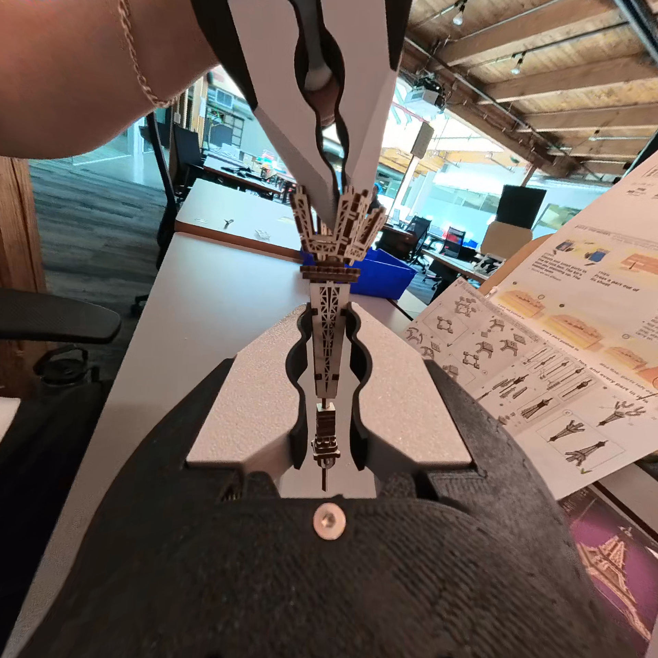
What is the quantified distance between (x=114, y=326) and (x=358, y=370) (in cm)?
43.4

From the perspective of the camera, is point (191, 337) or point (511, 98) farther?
point (511, 98)

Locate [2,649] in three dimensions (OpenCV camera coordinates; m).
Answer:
(-0.190, 0.186, 0.160)

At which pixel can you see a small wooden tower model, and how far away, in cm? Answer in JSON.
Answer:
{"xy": [327, 338], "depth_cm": 13.4}

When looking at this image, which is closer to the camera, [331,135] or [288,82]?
[288,82]

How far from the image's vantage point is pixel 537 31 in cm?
320.9

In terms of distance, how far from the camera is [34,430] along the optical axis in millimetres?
253

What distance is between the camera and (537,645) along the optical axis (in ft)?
0.123

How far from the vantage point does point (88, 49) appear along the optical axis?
0.588 ft

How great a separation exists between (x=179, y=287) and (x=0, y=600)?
39.5 centimetres

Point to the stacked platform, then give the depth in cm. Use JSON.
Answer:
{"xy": [329, 272], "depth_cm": 12.4}

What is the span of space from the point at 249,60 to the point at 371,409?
144 mm

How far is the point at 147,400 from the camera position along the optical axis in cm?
26.7

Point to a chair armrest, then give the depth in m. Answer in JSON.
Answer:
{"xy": [53, 317], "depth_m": 0.359}

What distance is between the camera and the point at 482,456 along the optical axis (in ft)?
0.212

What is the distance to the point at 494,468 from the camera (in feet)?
0.204

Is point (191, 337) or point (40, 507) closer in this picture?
point (40, 507)

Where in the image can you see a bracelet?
(130,47)

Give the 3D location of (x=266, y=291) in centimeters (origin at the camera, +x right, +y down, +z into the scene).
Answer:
(-13.2, -8.0, 58.7)

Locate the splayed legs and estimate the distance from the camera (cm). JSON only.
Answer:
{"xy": [356, 220], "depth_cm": 11.9}

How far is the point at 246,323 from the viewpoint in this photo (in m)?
0.448

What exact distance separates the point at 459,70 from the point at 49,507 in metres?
6.893
